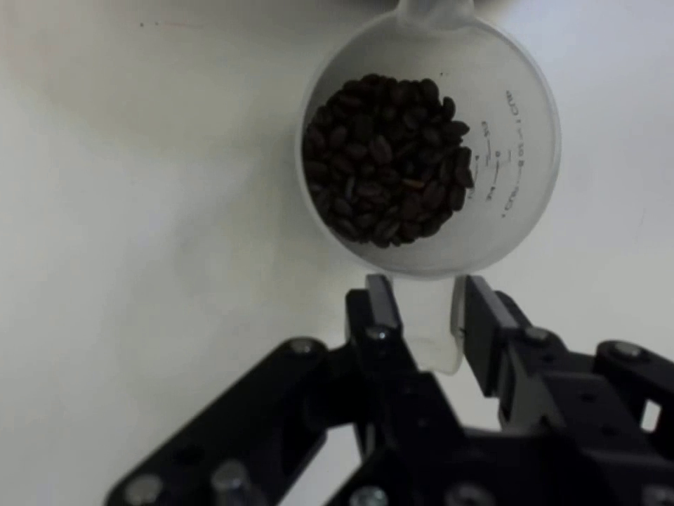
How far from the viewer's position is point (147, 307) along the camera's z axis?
251mm

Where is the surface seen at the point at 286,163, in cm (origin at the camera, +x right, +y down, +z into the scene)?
(-2.6, -4.5, 25.7)

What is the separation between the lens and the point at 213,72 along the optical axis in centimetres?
25.2

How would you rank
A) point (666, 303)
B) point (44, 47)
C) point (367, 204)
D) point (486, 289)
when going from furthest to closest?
point (666, 303)
point (44, 47)
point (367, 204)
point (486, 289)

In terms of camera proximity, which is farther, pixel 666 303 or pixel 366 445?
pixel 666 303

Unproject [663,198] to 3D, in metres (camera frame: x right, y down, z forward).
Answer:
(0.178, -0.030, 0.284)

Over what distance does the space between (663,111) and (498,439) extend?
0.262 m

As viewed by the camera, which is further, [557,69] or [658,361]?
[557,69]

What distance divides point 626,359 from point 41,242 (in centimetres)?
24.4

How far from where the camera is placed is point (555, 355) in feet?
0.402

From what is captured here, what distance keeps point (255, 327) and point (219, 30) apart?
5.80 inches

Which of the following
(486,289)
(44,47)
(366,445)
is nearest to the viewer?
(366,445)

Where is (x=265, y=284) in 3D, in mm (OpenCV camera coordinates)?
(-36, 16, 259)

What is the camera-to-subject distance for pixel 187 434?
9.2cm

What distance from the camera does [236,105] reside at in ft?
0.832

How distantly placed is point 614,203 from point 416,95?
0.151 meters

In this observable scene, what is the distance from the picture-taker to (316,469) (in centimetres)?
26.7

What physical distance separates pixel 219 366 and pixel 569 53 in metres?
0.244

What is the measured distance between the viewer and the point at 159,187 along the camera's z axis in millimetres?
250

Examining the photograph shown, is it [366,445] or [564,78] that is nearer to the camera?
[366,445]

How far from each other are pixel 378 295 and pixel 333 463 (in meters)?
0.151

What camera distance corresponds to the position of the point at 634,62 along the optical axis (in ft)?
0.916

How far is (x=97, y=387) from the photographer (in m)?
0.250
